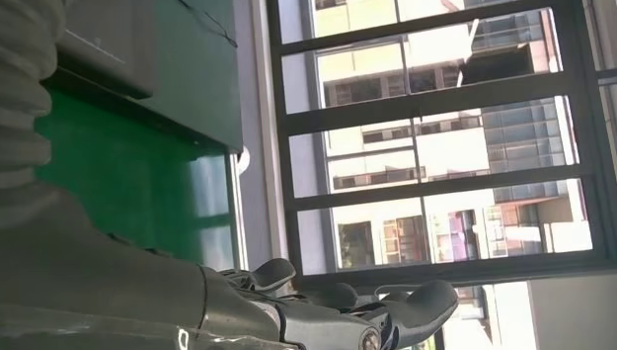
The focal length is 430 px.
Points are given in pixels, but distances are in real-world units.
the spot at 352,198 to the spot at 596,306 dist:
1.65 meters
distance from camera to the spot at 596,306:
2.36 meters
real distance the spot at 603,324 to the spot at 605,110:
1.30 meters
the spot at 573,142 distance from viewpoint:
2.54 meters
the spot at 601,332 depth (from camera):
2.33 meters
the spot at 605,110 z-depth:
2.51 meters
